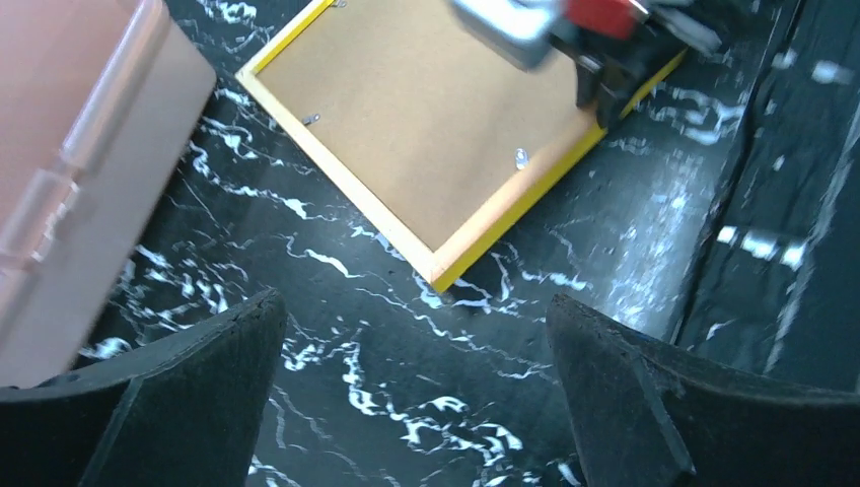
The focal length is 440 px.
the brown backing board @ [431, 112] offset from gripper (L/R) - right: 10mm
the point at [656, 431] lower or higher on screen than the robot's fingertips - lower
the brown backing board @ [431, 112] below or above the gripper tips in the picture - above
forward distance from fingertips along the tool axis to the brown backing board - 242mm
